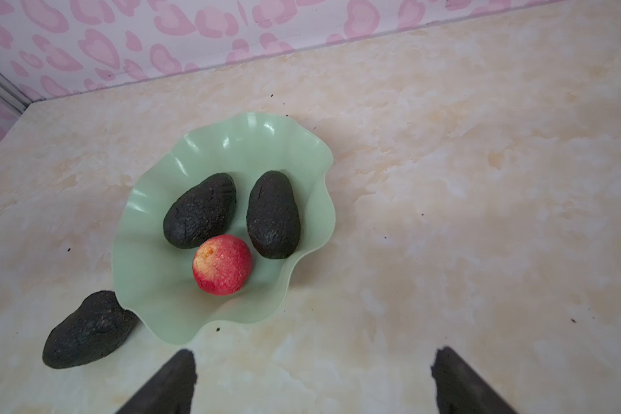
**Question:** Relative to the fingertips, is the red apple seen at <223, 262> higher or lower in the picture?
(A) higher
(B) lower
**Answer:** (A) higher

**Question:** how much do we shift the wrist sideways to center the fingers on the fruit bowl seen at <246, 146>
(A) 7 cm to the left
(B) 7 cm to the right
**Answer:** (A) 7 cm to the left

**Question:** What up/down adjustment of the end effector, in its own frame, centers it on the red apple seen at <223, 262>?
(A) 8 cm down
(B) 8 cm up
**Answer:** (A) 8 cm down

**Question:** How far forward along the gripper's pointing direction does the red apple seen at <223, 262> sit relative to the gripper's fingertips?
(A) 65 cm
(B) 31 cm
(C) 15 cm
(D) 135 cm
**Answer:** (C) 15 cm

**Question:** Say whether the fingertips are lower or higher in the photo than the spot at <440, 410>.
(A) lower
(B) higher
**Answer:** (B) higher

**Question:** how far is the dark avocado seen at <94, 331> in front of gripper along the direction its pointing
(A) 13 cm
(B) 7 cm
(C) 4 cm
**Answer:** (A) 13 cm

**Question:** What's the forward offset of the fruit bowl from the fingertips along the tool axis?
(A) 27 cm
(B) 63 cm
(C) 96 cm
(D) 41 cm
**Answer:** (A) 27 cm

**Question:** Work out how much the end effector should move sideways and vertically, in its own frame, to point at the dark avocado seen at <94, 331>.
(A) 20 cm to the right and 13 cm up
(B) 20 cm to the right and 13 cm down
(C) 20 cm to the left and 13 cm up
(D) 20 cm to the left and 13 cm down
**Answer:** (D) 20 cm to the left and 13 cm down

